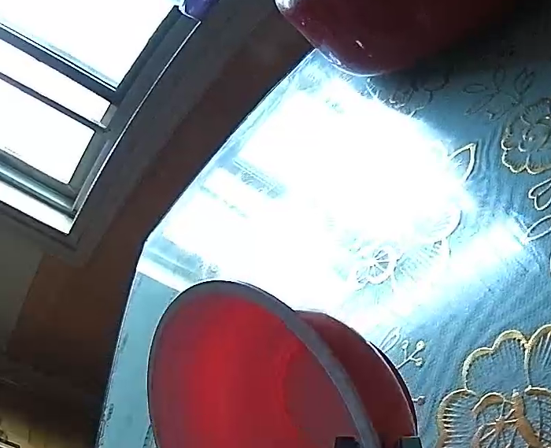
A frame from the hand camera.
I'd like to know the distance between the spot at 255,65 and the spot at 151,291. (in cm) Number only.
81.8
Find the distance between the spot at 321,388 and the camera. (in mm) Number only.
172
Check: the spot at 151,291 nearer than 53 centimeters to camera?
no
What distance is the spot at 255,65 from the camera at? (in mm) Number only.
1325
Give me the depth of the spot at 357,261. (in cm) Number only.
31.3
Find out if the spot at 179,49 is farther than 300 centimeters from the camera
no
